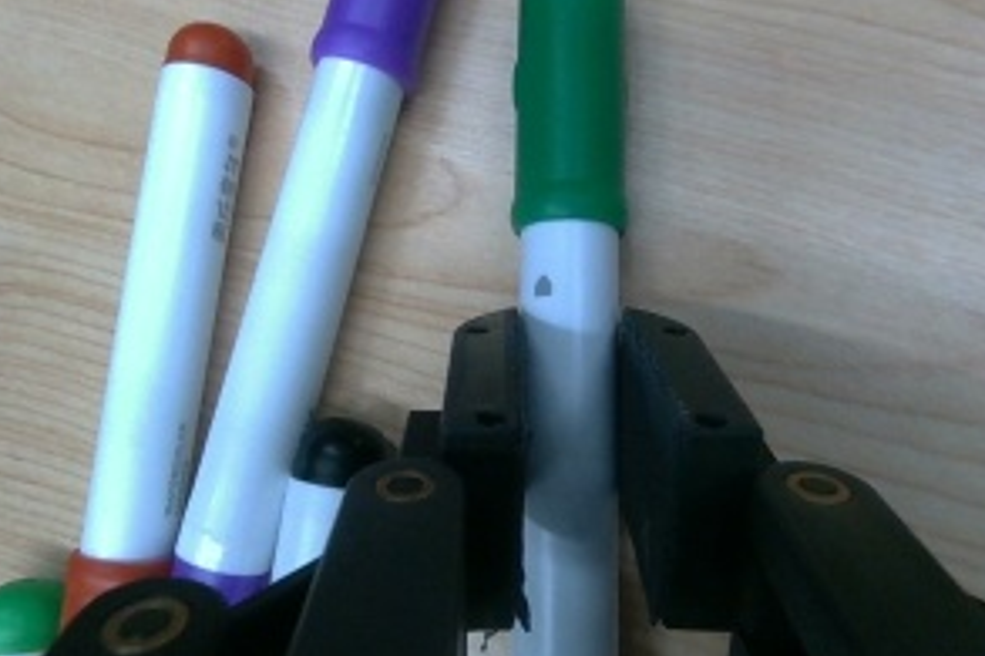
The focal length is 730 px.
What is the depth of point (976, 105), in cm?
10.8
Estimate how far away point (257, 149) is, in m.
0.132
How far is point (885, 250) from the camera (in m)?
0.109
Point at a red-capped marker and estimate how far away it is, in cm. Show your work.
Pixel: (163, 277)
Endpoints: (116, 320), (208, 337)
Span in the image = √((208 − 116)² + (337 − 320)²) = 94 px
Physical span ≈ 1.5 cm
Distance from the camera = focal length × physical span ÷ span in the image = 730 × 1.5 ÷ 94 = 11.6 cm
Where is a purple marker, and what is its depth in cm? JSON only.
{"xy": [304, 277], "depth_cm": 11.3}
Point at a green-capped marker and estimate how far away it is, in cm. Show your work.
Pixel: (566, 142)
Endpoints: (516, 85), (623, 85)
Span in the image = 623 − 516 = 107 px
Physical span ≈ 1.4 cm
Distance from the camera = focal length × physical span ÷ span in the image = 730 × 1.4 ÷ 107 = 9.6 cm
